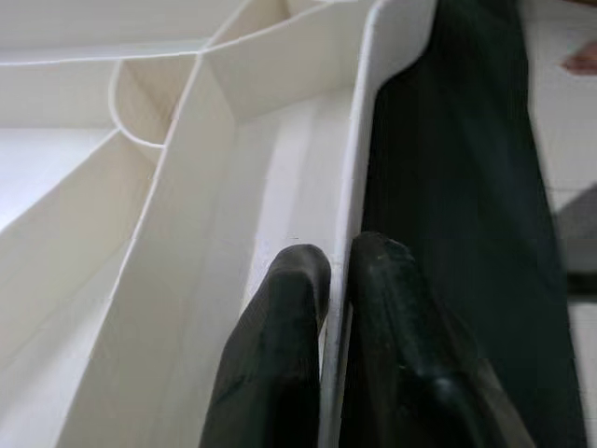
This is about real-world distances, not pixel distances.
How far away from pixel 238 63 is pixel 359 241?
10.8 cm

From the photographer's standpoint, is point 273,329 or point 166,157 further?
point 166,157

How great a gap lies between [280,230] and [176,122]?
0.055 meters

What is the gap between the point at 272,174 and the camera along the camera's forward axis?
15.7cm

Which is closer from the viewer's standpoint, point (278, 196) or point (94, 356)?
point (94, 356)

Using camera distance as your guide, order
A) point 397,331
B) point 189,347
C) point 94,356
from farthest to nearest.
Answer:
point 189,347 → point 94,356 → point 397,331

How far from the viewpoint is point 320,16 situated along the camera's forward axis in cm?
13.8

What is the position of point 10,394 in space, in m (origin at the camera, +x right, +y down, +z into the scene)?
(-0.108, 0.063, 0.139)

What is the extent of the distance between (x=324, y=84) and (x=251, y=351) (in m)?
0.131

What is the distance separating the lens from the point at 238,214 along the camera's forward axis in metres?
0.152

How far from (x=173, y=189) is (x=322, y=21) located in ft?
0.271

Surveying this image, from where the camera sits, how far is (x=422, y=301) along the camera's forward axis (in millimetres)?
63

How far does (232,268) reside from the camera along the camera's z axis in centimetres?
14.0

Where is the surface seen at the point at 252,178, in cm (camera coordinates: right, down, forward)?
(-2.1, -1.9, 15.9)

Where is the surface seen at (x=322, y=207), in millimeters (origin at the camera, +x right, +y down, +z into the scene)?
(7, -6, 142)

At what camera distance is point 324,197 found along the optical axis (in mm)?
144

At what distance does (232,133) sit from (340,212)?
9.9 centimetres

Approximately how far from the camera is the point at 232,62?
0.157 m

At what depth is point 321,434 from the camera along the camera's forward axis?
7.1cm

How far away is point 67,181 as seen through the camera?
0.461ft

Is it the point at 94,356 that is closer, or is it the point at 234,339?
the point at 234,339

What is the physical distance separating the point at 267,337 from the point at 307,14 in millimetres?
124

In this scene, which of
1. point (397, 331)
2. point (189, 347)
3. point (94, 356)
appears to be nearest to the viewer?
point (397, 331)
